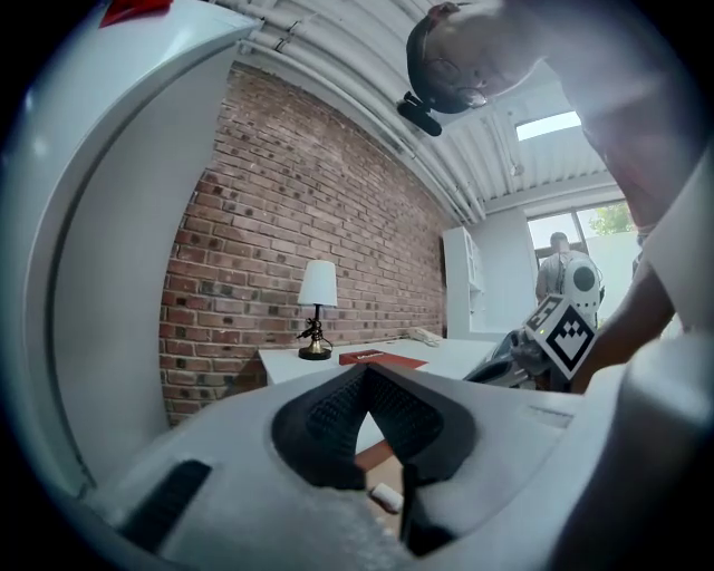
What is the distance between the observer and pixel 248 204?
63.8 cm

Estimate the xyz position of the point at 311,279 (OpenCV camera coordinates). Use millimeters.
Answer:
(-189, -15, 634)

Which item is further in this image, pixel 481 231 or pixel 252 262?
pixel 481 231

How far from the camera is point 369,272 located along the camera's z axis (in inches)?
42.83

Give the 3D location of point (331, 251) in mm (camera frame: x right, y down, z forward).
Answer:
(-161, -176, 915)

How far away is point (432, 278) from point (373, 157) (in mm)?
1290

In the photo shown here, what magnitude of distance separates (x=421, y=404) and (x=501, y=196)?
353.2cm

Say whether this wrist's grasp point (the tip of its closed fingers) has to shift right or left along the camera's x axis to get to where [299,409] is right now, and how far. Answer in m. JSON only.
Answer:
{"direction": "left", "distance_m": 0.034}

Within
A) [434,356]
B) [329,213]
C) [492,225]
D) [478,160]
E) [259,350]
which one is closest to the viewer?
[259,350]

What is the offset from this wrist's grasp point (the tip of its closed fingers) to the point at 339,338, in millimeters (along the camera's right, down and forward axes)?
(-123, 249, 776)

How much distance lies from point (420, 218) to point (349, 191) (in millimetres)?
930

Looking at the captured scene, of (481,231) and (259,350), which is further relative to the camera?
(481,231)

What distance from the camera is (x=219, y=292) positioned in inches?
21.48

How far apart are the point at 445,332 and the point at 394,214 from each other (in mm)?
1422

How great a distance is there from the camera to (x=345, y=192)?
102.1 centimetres

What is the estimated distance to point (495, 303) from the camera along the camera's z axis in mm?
2182

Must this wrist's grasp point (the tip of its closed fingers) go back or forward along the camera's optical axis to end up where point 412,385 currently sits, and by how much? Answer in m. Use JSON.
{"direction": "back", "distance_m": 0.035}

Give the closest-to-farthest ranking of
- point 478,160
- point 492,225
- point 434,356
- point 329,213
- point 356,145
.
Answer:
point 434,356, point 329,213, point 356,145, point 478,160, point 492,225

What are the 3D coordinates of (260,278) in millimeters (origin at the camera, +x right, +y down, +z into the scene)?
(-431, -21, 660)

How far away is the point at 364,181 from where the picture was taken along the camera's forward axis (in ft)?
3.793

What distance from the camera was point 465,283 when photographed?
1600 mm

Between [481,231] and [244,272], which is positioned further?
[481,231]

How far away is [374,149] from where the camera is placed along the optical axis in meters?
1.302

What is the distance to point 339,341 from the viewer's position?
88.3 centimetres

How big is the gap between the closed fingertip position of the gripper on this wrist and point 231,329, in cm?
70.0

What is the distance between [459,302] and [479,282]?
0.669 meters

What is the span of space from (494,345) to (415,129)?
2.178m
